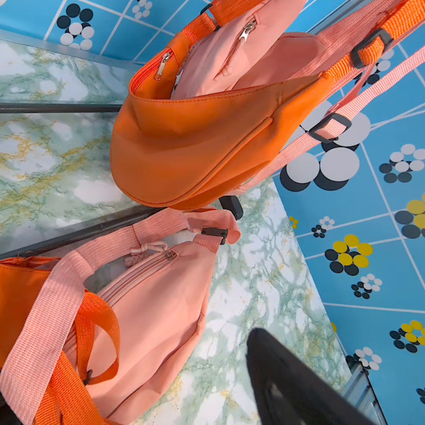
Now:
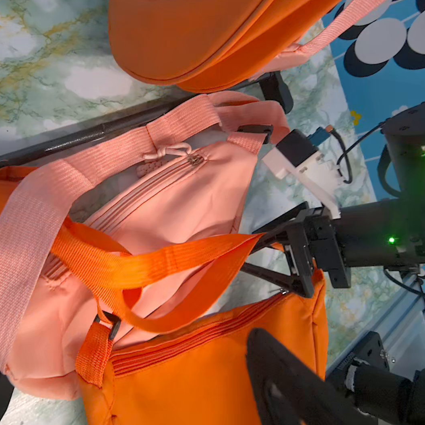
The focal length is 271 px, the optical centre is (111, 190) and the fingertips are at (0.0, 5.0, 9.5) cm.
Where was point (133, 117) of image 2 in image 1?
[123, 219]
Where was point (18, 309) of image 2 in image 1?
[46, 373]
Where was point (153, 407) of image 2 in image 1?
out of view
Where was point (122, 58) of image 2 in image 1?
[119, 180]
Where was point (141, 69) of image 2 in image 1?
[135, 194]
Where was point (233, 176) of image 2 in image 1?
[199, 270]
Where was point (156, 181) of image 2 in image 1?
[141, 271]
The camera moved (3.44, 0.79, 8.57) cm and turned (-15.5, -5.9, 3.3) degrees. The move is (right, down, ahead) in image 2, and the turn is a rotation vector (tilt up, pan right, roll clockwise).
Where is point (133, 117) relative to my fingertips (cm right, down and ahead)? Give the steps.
In image 1: (123, 219)
Lens distortion: small, but non-square pixels can throw off triangulation
Estimated depth ≈ 31.9 cm
Right of the camera ≈ 2.6 cm
Down from the camera ≈ -8.0 cm
Offset = (right, down, depth) − fingertips = (2.6, -8.0, 31.9) − (0.0, 5.0, 9.5) = (2.6, -13.0, 22.4) cm
Is that point where the fingertips would close? no
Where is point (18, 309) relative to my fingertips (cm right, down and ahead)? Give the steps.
In image 1: (46, 373)
Lens distortion: small
With the camera's turn undone = (46, 373) rotated by (15.5, 5.9, -3.3) degrees = (88, 281)
Disparity in x = 88 − 18 = 70 px
Pixels from centre = 88 − 111 = -23 px
Depth = (focal length × move right − pixels from centre × move ahead) / disparity = (271 × 3.44 − (-23) × 8.57) / 70 = (932.24 − (-197.11)) / 70 = 1129.35 / 70 = 16.1 cm
Right of the camera ≈ -5.6 cm
Down from the camera ≈ 6.6 cm
Offset = (right, down, depth) − fingertips = (-5.6, 6.6, 16.1) − (0.0, 5.0, 9.5) = (-5.6, 1.6, 6.6) cm
Is that point where the fingertips would close? no
